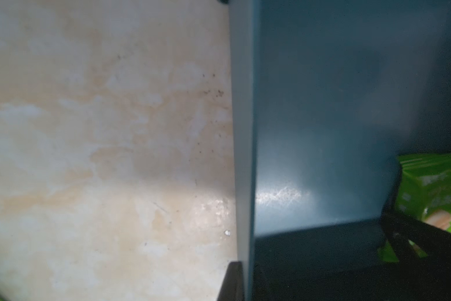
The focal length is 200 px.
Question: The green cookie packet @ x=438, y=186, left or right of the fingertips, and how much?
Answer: It comes to 12 cm right.

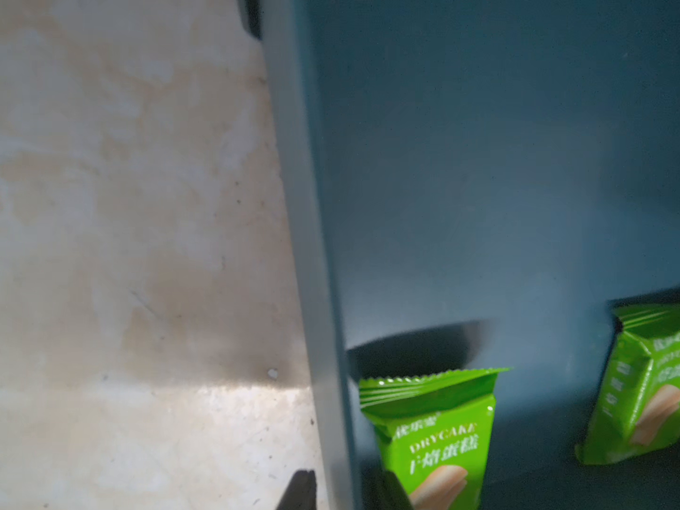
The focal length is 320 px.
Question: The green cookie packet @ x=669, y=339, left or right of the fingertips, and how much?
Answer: It comes to 13 cm right.

